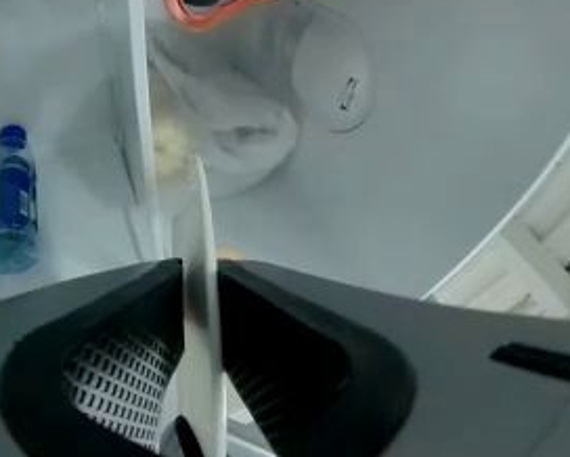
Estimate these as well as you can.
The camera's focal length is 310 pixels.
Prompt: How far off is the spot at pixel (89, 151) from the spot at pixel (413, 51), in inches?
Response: 17.8

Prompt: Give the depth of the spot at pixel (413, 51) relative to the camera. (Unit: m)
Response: 0.225

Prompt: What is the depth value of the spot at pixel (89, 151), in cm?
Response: 41.9

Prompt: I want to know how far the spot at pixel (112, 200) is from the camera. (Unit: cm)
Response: 39.3

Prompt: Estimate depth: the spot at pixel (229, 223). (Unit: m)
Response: 0.417

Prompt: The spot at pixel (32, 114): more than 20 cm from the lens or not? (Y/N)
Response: Y

